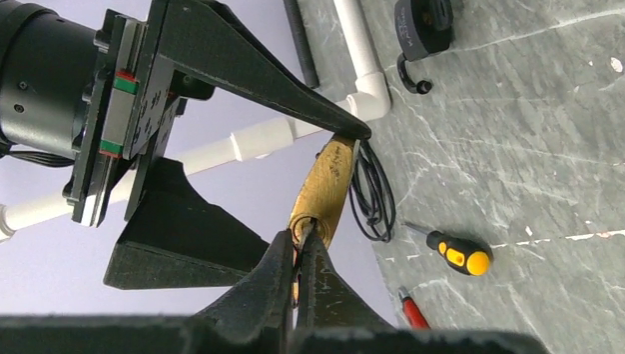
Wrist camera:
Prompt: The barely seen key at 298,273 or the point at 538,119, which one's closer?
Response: barely seen key at 298,273

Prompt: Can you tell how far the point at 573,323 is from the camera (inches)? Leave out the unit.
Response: 11.6

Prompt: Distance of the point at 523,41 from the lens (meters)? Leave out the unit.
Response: 0.271

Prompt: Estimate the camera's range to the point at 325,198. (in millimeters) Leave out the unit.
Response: 155

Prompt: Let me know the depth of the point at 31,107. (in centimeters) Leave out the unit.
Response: 16.7

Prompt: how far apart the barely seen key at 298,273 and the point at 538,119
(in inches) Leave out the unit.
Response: 9.3

